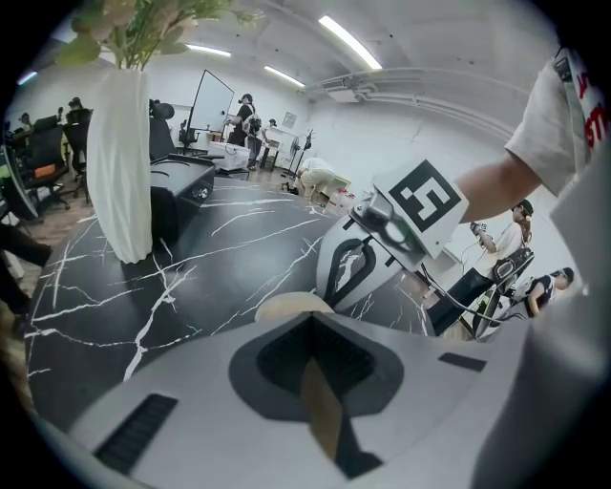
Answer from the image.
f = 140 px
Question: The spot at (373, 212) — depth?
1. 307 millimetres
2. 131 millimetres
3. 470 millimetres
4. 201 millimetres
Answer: 2. 131 millimetres

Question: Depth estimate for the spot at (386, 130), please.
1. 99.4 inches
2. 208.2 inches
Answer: 1. 99.4 inches

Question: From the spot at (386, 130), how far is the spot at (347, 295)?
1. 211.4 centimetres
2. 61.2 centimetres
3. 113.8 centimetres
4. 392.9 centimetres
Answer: 4. 392.9 centimetres

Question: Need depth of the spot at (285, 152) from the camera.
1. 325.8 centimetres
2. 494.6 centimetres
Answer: 2. 494.6 centimetres

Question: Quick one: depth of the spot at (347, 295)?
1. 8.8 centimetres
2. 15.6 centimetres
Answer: 2. 15.6 centimetres

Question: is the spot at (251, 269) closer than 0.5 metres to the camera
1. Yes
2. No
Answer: 1. Yes

